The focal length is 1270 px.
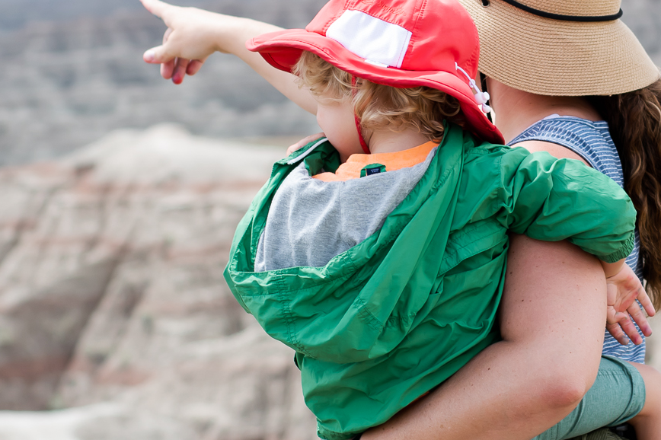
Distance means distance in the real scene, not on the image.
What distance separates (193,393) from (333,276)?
34.2 meters

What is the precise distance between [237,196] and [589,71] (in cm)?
3827

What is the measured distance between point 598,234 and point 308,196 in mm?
548

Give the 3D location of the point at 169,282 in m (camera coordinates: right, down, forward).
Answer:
(-4.98, 1.92, 39.91)

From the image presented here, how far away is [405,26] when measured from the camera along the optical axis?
7.72 ft

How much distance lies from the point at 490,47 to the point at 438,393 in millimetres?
824

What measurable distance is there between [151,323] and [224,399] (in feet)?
16.8

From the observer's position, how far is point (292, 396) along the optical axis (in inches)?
1370

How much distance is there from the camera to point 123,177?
1741 inches

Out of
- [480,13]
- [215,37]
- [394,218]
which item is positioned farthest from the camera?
[215,37]

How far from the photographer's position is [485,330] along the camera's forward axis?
2326 mm

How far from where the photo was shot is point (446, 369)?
2.34 meters

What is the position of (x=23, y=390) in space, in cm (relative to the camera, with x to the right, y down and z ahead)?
(-936, 519, 3984)

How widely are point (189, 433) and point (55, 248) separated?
21.3 m

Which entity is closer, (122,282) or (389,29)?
(389,29)

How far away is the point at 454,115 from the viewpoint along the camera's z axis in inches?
93.5

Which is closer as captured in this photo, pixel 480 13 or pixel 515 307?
pixel 515 307

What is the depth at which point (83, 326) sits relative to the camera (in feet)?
137

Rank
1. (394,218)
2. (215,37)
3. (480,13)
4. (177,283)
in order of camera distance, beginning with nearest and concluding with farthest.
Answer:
(394,218) → (480,13) → (215,37) → (177,283)

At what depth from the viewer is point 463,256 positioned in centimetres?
226

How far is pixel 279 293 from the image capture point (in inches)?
92.5

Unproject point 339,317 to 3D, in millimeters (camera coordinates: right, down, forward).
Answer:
(17, 174, 2292)

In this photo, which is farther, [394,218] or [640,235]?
[640,235]
